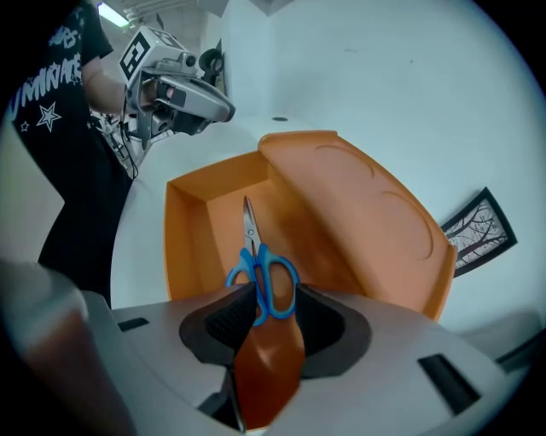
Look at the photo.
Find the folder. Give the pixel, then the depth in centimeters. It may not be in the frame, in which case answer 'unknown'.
unknown

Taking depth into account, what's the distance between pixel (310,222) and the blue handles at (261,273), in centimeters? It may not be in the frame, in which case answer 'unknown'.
9.2 centimeters.

